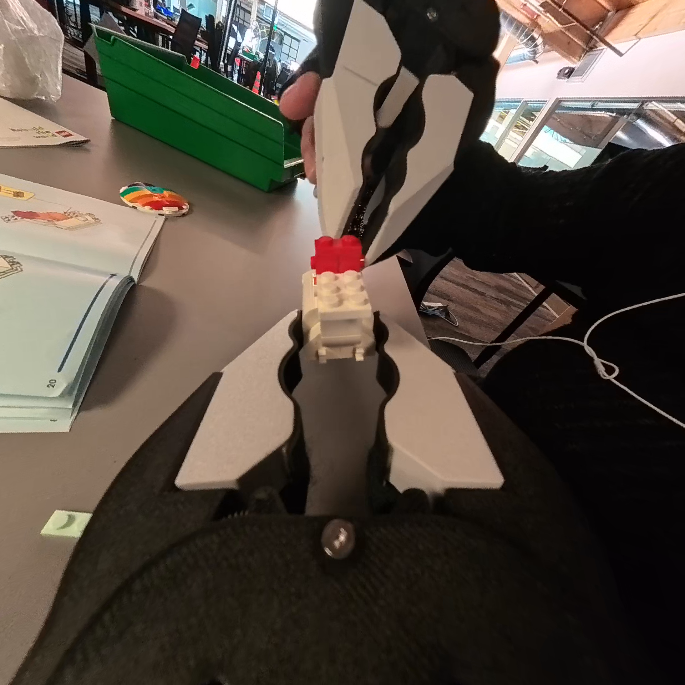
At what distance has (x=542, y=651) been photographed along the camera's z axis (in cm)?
3.9

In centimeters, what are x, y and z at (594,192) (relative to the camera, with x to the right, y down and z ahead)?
(25.1, -15.0, 28.6)

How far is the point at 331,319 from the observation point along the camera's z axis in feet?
0.34

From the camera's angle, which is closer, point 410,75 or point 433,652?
point 433,652

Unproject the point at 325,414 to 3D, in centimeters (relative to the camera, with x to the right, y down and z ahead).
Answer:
(-1.2, 5.0, 20.1)

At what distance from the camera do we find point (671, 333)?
0.19 m

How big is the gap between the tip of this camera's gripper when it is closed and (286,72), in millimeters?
6325

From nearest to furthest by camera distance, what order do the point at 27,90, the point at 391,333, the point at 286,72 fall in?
the point at 391,333 → the point at 27,90 → the point at 286,72

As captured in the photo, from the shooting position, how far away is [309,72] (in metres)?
0.13

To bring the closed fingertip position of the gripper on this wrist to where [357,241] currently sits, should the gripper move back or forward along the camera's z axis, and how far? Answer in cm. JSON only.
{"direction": "back", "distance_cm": 5.1}

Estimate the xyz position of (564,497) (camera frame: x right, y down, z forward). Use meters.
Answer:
(0.047, 0.033, 0.060)

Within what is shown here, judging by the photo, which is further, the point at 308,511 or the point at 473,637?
the point at 308,511

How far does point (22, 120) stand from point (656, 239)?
655mm

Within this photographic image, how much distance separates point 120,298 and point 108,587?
7.56 inches

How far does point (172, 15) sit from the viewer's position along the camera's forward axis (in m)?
4.03

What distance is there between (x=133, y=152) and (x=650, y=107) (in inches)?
227.80

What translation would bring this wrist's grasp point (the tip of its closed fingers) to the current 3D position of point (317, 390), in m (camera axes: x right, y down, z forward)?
(-0.019, 0.051, 0.062)

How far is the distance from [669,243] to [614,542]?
9.07 inches

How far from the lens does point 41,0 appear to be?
3.05 metres

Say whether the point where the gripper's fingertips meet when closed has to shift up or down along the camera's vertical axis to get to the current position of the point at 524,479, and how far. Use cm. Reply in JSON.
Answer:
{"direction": "down", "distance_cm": 4.5}

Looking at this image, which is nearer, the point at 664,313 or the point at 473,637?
the point at 473,637

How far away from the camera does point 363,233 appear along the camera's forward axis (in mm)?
119

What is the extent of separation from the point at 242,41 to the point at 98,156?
6.10 meters

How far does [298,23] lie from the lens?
4530 mm

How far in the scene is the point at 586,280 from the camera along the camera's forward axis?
1.023 feet

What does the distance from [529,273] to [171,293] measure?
408mm

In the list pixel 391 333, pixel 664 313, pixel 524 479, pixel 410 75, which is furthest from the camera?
pixel 664 313
